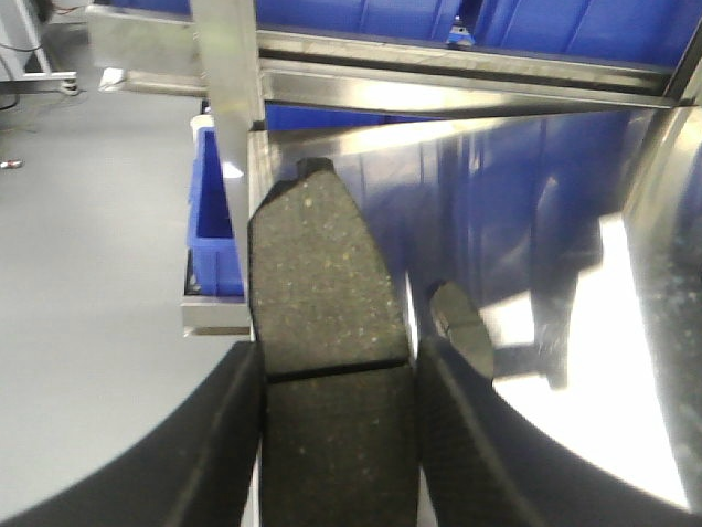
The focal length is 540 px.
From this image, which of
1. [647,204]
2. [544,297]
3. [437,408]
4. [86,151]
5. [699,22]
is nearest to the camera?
[437,408]

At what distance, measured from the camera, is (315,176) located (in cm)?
13.9

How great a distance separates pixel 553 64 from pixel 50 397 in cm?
121.8

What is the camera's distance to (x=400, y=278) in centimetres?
50.2

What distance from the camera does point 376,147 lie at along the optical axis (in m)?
0.65

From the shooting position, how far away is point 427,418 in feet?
0.34

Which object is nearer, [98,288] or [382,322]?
[382,322]

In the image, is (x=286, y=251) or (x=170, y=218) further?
(x=170, y=218)

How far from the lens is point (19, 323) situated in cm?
136.8

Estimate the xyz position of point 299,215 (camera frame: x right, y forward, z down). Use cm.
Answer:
(-1.2, 13.2, -1.2)

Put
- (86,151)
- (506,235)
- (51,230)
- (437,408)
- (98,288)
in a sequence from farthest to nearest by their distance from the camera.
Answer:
(86,151) → (51,230) → (98,288) → (506,235) → (437,408)

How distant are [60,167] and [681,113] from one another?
5.777ft

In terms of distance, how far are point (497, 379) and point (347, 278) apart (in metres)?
0.34

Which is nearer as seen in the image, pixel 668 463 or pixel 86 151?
pixel 668 463

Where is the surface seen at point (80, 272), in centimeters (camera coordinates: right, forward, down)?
(-74.2, 148.9, 2.4)

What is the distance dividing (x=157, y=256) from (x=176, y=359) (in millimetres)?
361

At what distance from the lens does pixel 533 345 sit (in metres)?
0.46

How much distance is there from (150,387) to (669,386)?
3.630 ft

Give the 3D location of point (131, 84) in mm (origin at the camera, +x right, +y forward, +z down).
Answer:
(-275, 673, -225)

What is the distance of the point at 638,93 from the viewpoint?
76.6cm

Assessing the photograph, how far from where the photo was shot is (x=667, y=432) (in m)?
0.41

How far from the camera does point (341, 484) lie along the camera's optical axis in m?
0.11

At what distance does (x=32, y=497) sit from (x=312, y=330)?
4.090 ft
